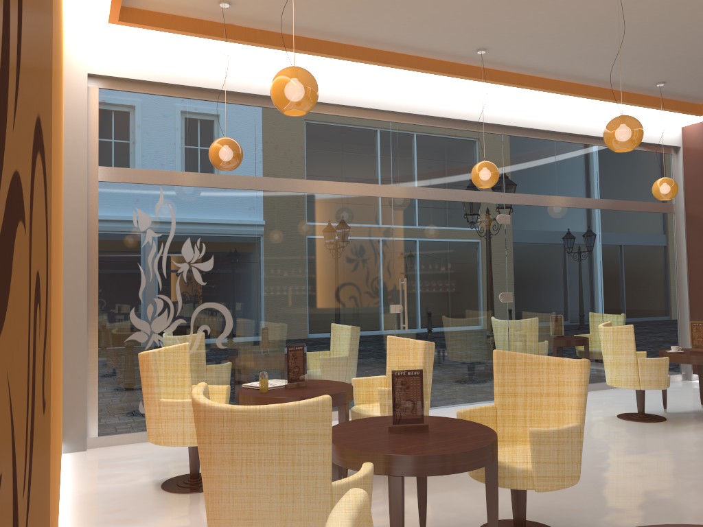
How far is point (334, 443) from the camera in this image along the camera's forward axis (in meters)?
2.91

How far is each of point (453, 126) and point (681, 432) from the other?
418cm

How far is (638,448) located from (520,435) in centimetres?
217

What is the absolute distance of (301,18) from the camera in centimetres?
577

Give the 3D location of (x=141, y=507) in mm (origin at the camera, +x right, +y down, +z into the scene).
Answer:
(-1391, 1618, 4037)

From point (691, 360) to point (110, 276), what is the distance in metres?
5.92

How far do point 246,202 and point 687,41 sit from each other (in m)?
4.98

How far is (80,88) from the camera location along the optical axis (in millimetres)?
5681

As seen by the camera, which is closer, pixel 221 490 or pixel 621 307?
pixel 221 490

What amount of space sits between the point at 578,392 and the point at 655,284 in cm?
649

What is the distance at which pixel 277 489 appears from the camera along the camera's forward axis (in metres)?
2.23

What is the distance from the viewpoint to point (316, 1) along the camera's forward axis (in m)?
5.43

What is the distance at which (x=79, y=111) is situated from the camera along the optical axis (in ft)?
18.6

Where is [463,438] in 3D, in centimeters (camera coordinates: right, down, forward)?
(54, 85, 295)

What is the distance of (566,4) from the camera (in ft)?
18.3

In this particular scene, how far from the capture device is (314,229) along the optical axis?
21.9ft

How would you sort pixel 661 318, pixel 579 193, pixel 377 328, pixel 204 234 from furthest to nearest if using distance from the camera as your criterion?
pixel 661 318
pixel 579 193
pixel 377 328
pixel 204 234

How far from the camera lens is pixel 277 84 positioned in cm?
361

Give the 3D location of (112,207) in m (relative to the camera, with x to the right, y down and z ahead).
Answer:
(-2.29, -0.54, 5.82)

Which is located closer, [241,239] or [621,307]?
[241,239]

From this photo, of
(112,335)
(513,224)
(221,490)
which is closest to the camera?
(221,490)

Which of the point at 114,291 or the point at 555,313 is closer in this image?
the point at 114,291

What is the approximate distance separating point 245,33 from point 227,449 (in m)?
4.71
